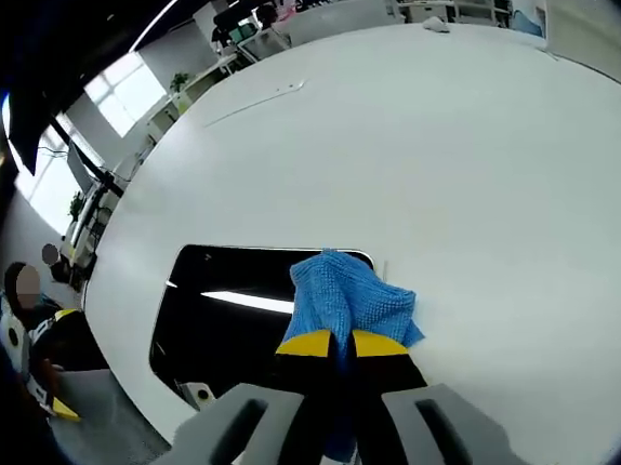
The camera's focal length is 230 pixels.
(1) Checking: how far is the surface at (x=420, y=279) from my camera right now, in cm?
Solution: 13.1 centimeters
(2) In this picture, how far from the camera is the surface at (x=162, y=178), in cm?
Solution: 43.8 centimeters
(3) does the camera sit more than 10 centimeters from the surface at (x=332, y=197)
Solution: yes
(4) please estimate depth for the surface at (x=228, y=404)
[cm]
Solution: 4.9 centimeters
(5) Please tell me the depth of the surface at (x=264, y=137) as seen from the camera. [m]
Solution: 0.309 meters
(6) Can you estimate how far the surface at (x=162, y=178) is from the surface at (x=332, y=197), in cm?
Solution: 44.7 centimeters
